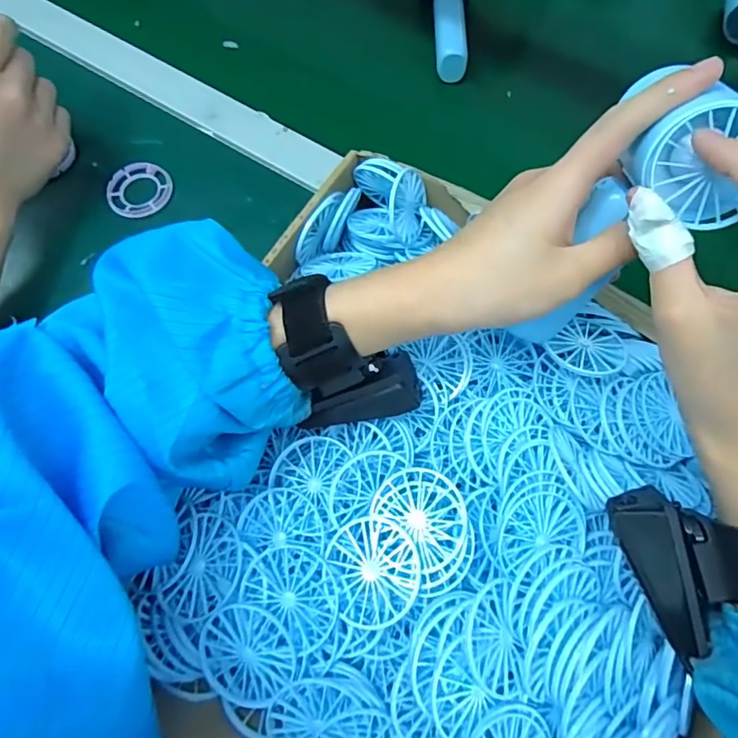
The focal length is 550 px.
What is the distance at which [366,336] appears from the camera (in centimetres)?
26.4

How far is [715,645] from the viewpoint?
0.879 feet

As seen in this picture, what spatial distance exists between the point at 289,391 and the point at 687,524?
19.7 cm

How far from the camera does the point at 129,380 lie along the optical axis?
253 millimetres

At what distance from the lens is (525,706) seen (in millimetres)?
292

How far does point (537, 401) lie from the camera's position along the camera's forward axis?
333 mm

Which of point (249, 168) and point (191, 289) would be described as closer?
point (191, 289)

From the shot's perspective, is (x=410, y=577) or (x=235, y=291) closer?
(x=235, y=291)

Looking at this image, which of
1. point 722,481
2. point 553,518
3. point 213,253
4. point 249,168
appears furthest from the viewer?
point 249,168

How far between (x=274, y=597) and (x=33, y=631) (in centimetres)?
11.3

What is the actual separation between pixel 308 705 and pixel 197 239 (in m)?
0.234

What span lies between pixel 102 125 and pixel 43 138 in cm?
10.1

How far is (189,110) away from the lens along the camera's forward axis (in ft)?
1.578

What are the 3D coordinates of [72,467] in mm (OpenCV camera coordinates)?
(-122, 37, 248)

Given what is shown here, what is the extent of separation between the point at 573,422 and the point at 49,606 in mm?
265

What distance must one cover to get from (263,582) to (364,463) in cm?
7.7

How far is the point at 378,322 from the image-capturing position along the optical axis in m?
0.261

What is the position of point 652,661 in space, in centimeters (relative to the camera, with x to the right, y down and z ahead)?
(14.6, 14.5, 29.7)

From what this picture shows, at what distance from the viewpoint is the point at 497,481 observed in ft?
1.040

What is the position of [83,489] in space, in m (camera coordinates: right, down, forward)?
(-0.116, 0.046, 0.246)

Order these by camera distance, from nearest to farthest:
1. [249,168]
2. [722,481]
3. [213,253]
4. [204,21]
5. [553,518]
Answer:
[722,481] < [213,253] < [553,518] < [249,168] < [204,21]

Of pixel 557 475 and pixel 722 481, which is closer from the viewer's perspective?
pixel 722 481

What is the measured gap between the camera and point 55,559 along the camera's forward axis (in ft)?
0.750
